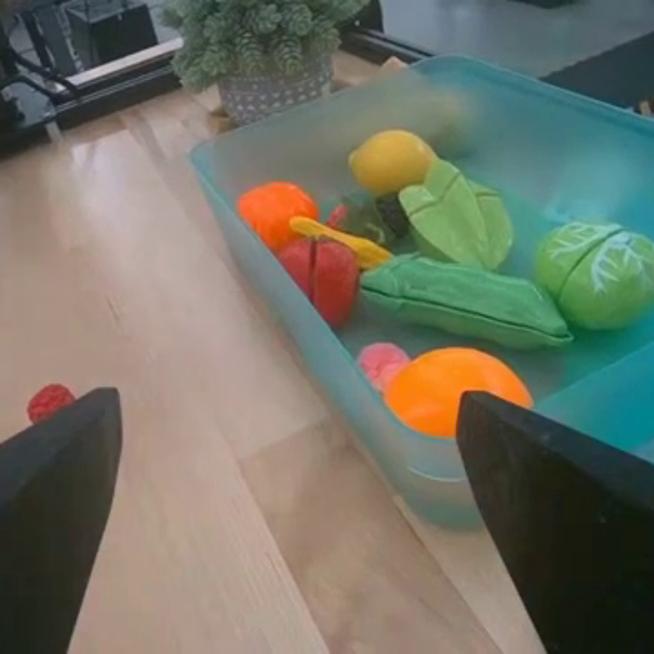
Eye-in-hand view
Q1. Is the lemon at pixel <391, 160> inside a full-height crop that spans from the image's left edge to the gripper?
A1. no

Q2. After turning the picture upside down, would the green pod at pixel <458, 298> end up nearer the bottom edge than the lemon at pixel <391, 160>?
A2. no

Q3. To keep a napkin apart from the green pod at pixel <458, 298>, which side of the photo, left or right, should it be placed on?
A3. left

Q4. Of the right or left border of the picture, which does the green pod at pixel <458, 298> sit nearer to?
A4. right

